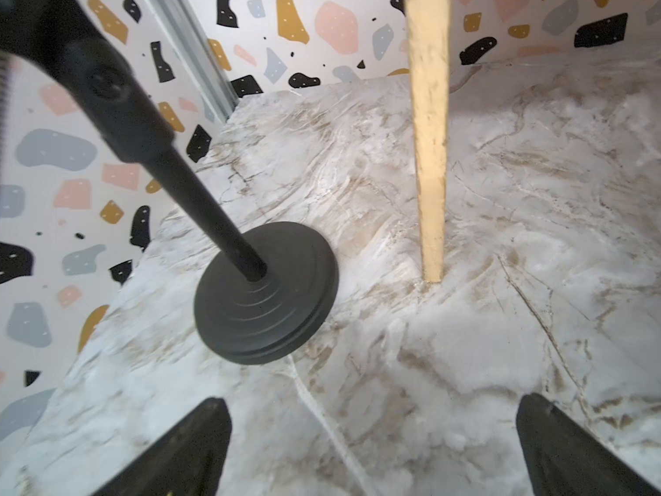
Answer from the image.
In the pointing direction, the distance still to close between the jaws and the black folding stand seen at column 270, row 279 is 5 in.
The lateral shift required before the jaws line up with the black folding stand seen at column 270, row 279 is 3 in left.
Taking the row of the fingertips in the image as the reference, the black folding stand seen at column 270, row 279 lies above it.
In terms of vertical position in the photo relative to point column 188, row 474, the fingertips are further up.
